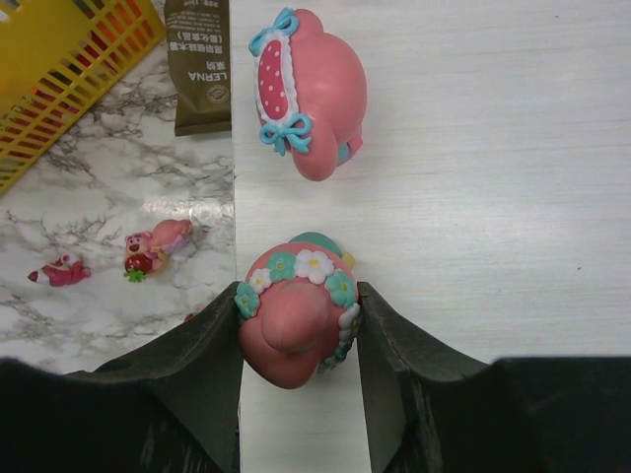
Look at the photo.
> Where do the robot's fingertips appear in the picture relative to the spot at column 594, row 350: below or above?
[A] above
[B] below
A
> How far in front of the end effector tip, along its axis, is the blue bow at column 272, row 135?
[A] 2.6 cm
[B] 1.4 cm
A
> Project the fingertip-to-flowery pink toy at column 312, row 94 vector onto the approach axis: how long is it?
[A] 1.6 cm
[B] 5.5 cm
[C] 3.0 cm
C
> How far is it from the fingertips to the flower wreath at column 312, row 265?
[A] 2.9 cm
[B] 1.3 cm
A
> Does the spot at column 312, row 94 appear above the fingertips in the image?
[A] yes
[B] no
A
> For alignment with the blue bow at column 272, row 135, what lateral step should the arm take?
Left: 0.9 cm
